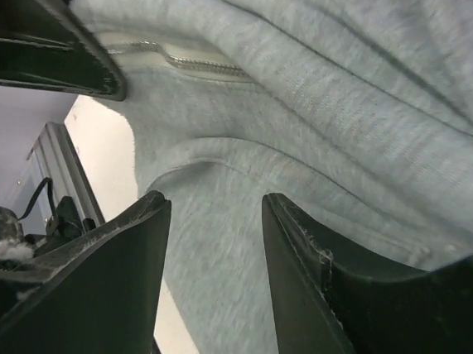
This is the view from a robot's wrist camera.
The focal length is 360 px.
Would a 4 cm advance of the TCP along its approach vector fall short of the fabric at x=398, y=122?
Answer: No.
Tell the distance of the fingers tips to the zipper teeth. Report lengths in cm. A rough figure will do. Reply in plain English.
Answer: From the end effector fingertips to the zipper teeth it is 10 cm.
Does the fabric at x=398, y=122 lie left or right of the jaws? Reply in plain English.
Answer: From the hand's current position, the fabric at x=398, y=122 is to the right.
